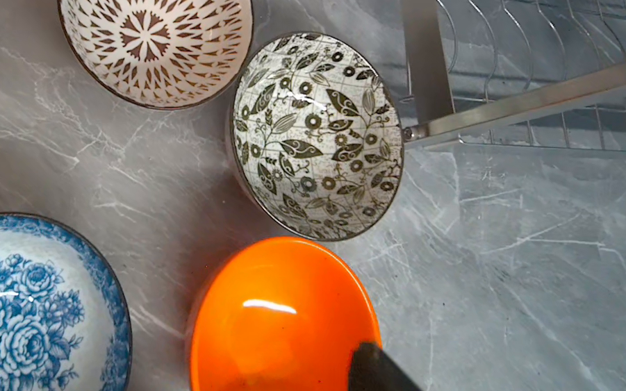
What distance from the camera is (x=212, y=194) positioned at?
305mm

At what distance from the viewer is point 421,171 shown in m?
0.40

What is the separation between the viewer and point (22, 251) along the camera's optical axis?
0.730ft

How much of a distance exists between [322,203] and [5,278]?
19.5cm

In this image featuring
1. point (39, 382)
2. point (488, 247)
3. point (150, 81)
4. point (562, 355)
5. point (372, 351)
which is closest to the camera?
point (372, 351)

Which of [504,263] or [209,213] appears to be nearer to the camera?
[209,213]

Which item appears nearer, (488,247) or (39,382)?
(39,382)

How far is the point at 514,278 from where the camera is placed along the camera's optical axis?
443mm

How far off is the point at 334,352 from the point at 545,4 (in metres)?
0.39

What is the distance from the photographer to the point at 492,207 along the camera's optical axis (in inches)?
17.30

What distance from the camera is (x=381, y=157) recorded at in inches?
12.67

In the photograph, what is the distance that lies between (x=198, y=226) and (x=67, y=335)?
0.320ft

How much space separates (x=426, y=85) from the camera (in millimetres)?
338

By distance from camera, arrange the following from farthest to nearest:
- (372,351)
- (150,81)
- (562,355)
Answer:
(562,355)
(150,81)
(372,351)

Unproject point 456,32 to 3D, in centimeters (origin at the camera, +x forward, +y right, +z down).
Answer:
(44.1, 11.9, -13.5)

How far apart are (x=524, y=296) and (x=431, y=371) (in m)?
0.11

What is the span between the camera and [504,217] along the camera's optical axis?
0.45m

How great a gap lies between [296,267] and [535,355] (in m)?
0.24

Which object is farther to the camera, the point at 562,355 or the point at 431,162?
the point at 562,355

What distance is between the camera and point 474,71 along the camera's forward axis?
17.62 inches

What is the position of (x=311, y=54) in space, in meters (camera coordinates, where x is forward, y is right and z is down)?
(0.303, -0.002, -0.085)

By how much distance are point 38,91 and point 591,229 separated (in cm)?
46.9

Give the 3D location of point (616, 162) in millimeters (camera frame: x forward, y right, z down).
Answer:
(531, 265, -37)
